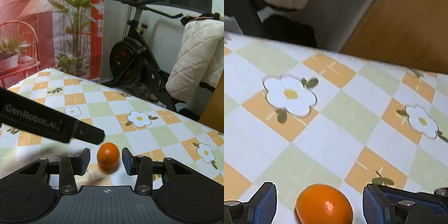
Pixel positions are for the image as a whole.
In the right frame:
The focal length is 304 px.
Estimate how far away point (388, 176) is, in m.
0.279
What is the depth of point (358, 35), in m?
0.577
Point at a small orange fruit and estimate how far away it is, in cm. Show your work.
Pixel: (324, 211)
Edges: (298, 222), (347, 199)
Apparent size = √((347 - 298)² + (222 - 199)²) = 54 px
Actual size ≈ 3.6 cm
Distance = focal length × actual size / apparent size = 304 × 3.6 / 54 = 20.3 cm
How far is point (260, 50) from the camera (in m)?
0.319
